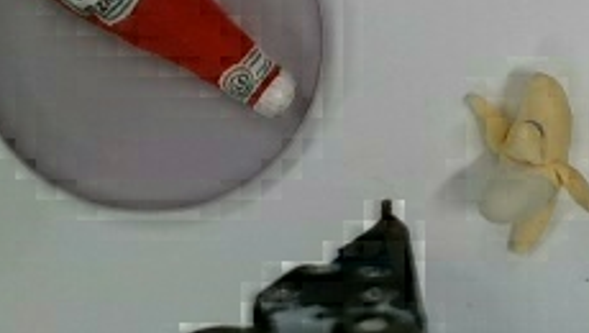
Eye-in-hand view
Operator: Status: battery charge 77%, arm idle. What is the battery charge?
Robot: 77%
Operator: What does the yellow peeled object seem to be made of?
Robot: It looks like soft plush fabric.
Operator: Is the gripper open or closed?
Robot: The gripper looks closed, with its dark fingers coming together at the tip.
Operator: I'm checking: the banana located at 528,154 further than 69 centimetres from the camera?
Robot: No.
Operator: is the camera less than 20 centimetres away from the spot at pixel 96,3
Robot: No.
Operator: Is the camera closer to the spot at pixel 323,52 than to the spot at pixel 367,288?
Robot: No.
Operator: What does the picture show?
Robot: A black gripper points over a pale surface, with a red bottle-like item on a round plate at the upper left and a yellow peeled banana toy on the right.
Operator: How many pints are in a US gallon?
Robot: 8 pints
